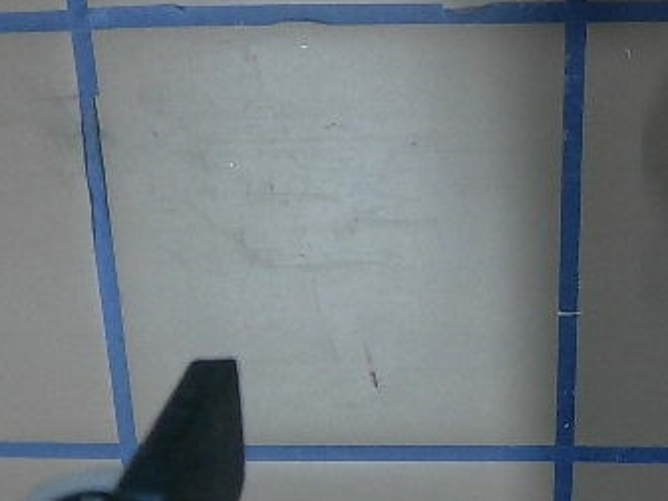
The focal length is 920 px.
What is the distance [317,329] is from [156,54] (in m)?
0.155

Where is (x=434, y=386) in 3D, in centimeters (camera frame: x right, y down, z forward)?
(5.1, 6.9, 47.3)

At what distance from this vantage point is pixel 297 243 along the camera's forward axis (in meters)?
0.459

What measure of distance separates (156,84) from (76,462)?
0.658 ft

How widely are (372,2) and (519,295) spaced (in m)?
0.160

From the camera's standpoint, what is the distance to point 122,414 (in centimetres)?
49.2

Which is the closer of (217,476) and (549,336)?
(217,476)

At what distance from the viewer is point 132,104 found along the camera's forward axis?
448 mm

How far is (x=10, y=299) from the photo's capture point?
479mm

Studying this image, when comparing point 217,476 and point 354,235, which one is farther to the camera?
point 354,235

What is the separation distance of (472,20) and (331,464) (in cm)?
23.7

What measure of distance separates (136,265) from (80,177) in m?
0.050

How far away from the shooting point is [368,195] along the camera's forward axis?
1.478ft

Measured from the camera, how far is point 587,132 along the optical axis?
0.429m

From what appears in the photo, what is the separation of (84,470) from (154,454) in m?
0.404

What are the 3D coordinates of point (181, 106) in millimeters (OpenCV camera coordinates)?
(-72, -69, 446)

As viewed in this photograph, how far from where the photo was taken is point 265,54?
43.6 centimetres

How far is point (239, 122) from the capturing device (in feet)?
1.462

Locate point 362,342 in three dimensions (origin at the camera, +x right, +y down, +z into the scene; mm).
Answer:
(15, 46, 470)

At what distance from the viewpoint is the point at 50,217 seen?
18.34 inches

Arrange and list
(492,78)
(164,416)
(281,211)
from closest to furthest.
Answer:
(164,416) → (492,78) → (281,211)

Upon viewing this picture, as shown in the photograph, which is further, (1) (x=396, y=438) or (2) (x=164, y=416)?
(1) (x=396, y=438)

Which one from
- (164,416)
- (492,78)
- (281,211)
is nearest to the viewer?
(164,416)
